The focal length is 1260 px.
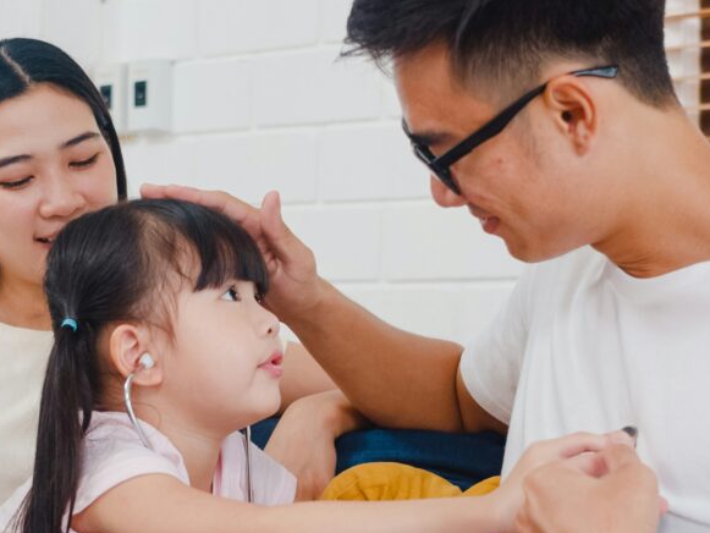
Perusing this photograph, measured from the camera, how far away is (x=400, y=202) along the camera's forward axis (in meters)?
2.53

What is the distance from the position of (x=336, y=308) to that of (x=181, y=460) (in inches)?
15.4

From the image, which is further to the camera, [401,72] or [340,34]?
[340,34]

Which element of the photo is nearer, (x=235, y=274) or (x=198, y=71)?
(x=235, y=274)

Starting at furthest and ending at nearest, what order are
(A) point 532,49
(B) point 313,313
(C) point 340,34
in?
(C) point 340,34 → (B) point 313,313 → (A) point 532,49

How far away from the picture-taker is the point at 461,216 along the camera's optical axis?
2459 mm

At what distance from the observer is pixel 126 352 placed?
1442mm

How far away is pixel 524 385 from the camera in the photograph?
5.09 ft

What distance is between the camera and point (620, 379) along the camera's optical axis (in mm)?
1420

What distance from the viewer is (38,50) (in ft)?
5.96

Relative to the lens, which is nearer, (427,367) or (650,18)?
(650,18)

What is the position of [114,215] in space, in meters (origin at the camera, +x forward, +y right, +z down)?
(1.52, -0.29, -0.06)

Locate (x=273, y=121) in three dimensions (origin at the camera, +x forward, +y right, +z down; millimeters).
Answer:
(2656, -173, -305)

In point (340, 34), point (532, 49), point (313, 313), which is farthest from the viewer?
point (340, 34)

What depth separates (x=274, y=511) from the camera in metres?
1.26

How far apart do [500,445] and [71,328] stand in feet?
2.23

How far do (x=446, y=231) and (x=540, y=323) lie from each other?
3.01ft

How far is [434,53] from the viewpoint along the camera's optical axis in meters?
1.33

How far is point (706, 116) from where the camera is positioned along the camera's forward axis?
2.54 meters

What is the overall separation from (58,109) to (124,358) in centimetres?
49

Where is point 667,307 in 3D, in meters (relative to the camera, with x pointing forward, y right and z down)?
(1.37, 0.34, 0.04)

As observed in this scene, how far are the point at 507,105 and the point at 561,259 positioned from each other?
367 millimetres

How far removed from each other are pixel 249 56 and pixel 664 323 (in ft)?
4.97
